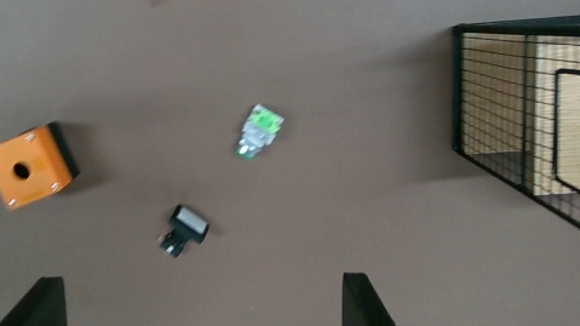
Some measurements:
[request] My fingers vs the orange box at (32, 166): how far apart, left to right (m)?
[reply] Left 0.228 meters.
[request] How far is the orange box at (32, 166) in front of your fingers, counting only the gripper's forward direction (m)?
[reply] 0.376 meters.
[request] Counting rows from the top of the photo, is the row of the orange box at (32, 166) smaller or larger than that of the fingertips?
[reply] Smaller.
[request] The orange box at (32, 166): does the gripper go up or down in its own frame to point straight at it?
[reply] Down.
